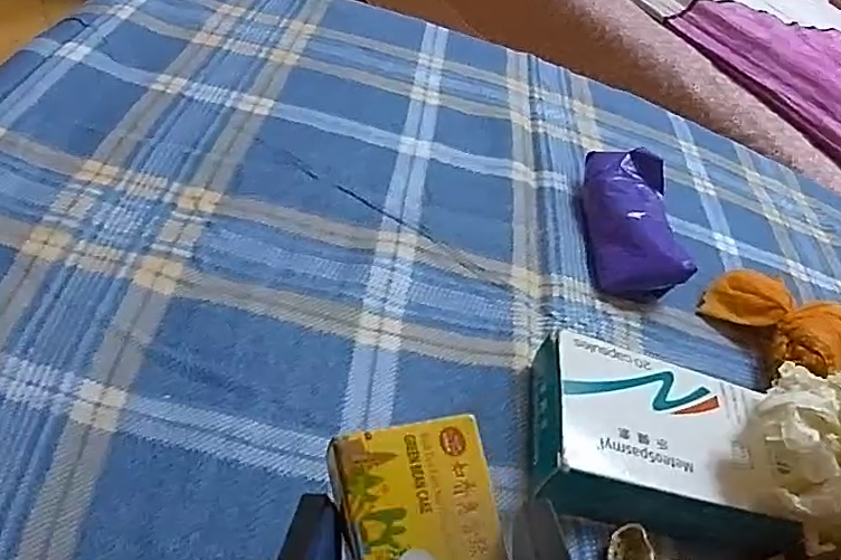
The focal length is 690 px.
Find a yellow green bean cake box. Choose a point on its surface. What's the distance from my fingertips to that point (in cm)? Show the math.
Where the fingertips would meet: pixel (433, 519), depth ~ 13.1 cm
Yellow green bean cake box: pixel (427, 541), depth ~ 11.3 cm
Forward = object depth - fingertip depth = 11.3 - 13.1 = -1.8 cm
Right of the fingertips ~ -0.1 cm
Down from the fingertips ~ -0.1 cm
Total distance = sqrt(forward**2 + right**2 + down**2) = sqrt((-1.8)**2 + (-0.1)**2 + (-0.1)**2) = 1.8 cm
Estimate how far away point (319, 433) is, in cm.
17.1
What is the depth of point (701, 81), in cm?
81.7
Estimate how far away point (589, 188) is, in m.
0.269
